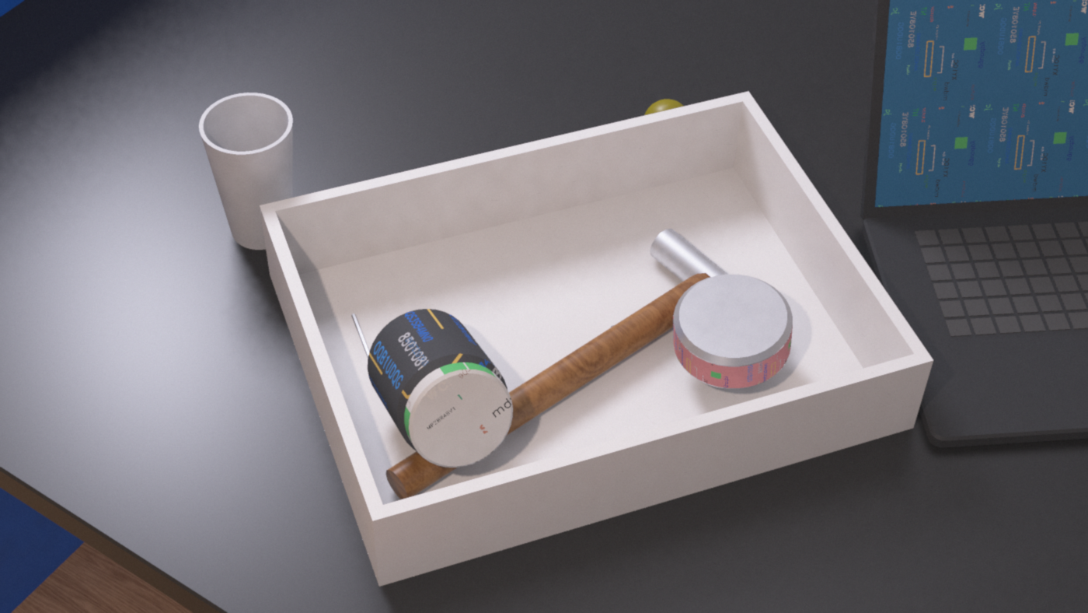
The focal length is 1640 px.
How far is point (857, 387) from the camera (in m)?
1.120
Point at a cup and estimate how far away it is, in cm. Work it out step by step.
Position in the image: (249, 169)
Endpoints: (215, 182), (292, 158)
Apparent span = √((292 − 215)² + (182 − 158)²) = 81 px
True span ≈ 6.1 cm
Distance = focal length × true span / apparent span = 1640 × 6.1 / 81 = 123.5 cm
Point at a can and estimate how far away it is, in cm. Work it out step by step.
Position in the image: (732, 331)
Endpoints: (674, 331), (791, 331)
Apparent span = 791 − 674 = 117 px
True span ≈ 8.3 cm
Distance = focal length × true span / apparent span = 1640 × 8.3 / 117 = 116.3 cm
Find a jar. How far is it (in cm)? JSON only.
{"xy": [440, 388], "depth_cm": 106.9}
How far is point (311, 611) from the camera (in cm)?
107.3
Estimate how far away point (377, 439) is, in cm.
116.5
